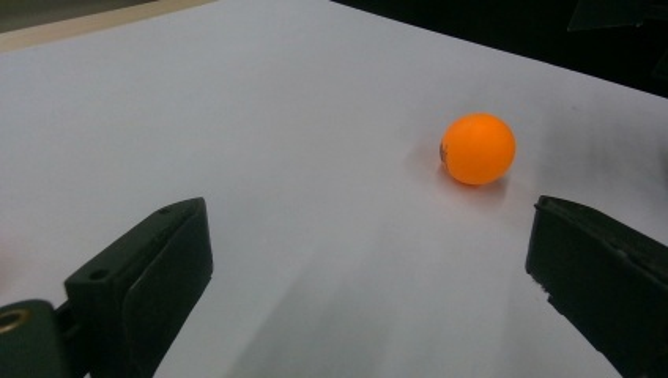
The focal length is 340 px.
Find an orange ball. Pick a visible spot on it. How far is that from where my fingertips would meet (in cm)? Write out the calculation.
Where the fingertips would meet: pixel (363, 211), depth ≈ 11.4 cm
Orange ball: pixel (479, 139), depth ≈ 17.8 cm
Forward = object depth - fingertip depth = 17.8 - 11.4 = 6.4 cm
Right of the fingertips ≈ 6.6 cm
Down from the fingertips ≈ -3.4 cm
Total distance = √(forward² + right² + down²) = √(6.4² + 6.6² + (-3.4)²) = 9.8 cm
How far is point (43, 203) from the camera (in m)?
0.164
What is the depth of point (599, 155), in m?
0.239
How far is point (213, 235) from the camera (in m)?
0.161
